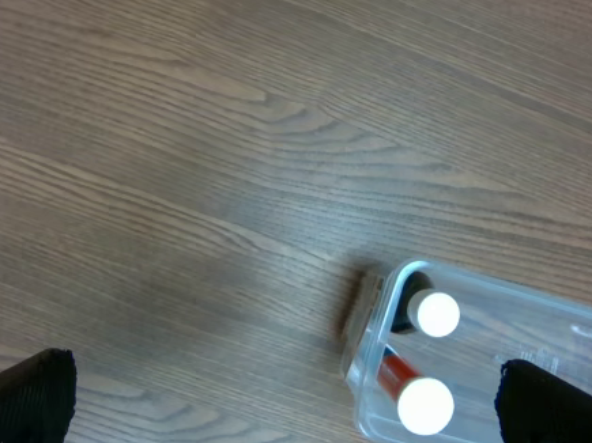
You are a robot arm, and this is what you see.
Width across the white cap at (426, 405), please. 3.4 cm.
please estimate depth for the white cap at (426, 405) 26.5 cm.
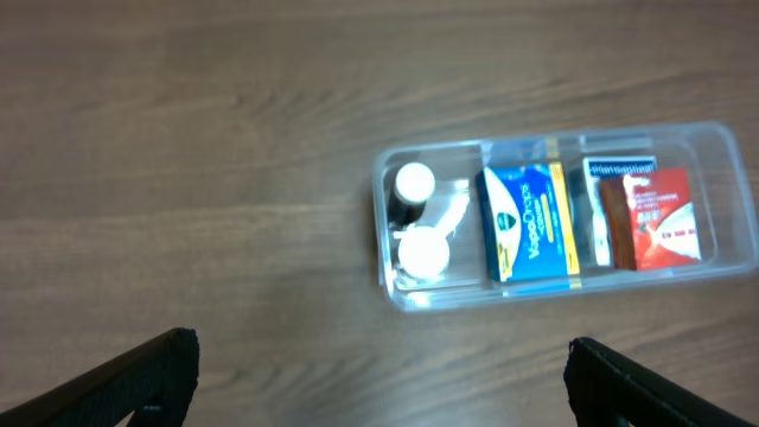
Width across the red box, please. 7.4 cm.
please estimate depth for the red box 34.1 cm.
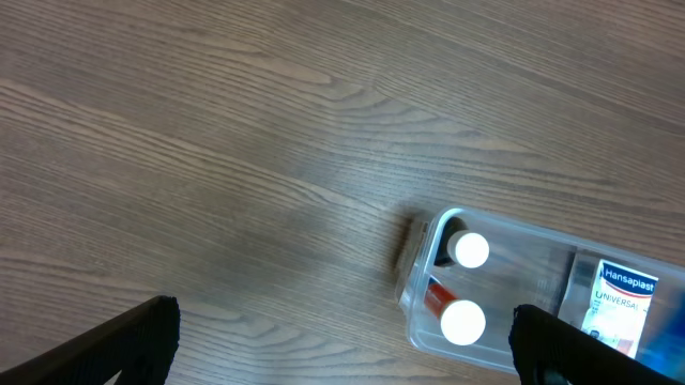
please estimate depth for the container 41.8 cm.
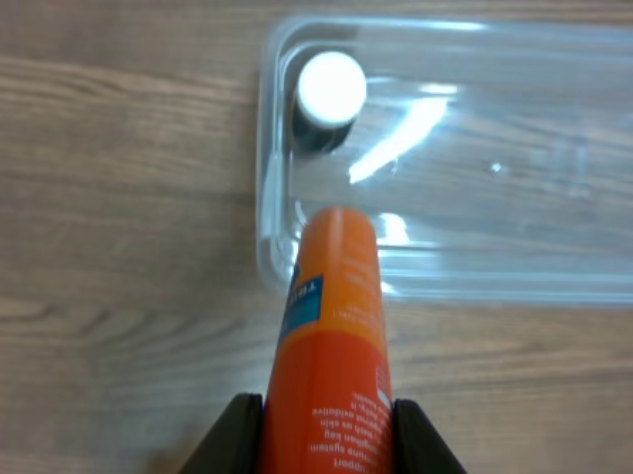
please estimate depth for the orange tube 6.8 cm.
